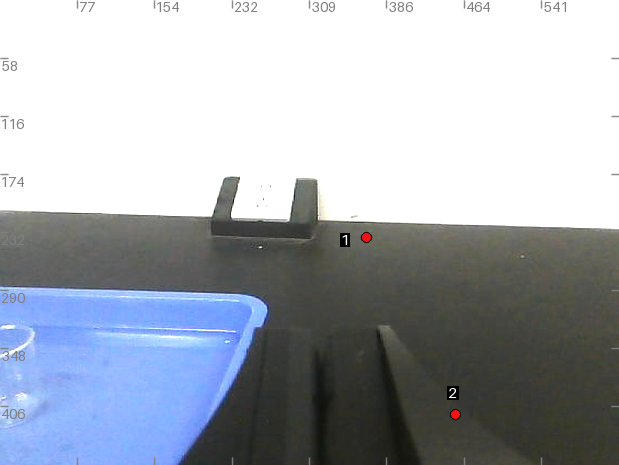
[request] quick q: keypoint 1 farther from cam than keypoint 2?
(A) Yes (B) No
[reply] A
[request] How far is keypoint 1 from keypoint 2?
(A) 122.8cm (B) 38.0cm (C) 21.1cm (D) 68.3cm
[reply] D
